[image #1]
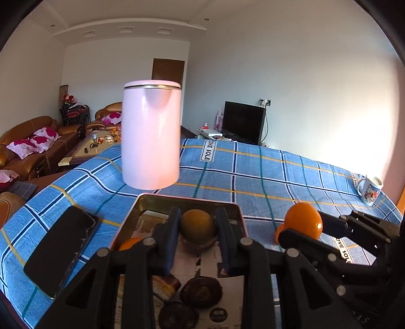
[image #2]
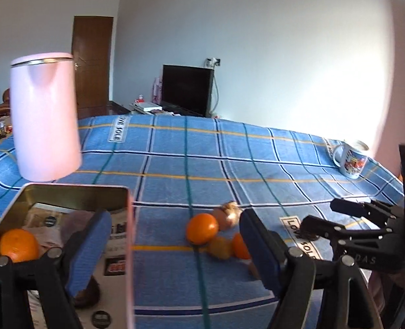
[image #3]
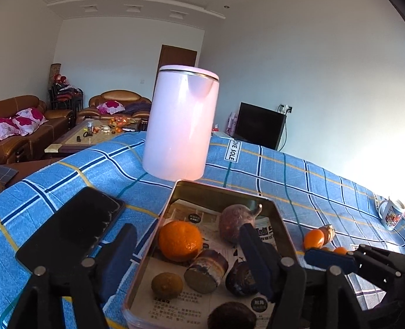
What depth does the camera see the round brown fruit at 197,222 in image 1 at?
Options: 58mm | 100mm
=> 100mm
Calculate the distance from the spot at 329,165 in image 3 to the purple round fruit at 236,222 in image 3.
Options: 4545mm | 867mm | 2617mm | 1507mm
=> 1507mm
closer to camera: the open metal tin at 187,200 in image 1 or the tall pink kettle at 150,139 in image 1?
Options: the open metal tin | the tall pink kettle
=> the open metal tin
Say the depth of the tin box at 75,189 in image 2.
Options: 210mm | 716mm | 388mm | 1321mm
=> 210mm
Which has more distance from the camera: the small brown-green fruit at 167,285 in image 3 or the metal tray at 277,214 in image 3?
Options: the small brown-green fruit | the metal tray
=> the metal tray
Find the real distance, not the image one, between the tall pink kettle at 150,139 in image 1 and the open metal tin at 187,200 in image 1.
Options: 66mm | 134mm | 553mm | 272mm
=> 134mm
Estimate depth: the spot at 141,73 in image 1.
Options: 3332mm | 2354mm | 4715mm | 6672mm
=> 3332mm
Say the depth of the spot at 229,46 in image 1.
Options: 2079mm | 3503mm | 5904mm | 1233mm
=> 2079mm
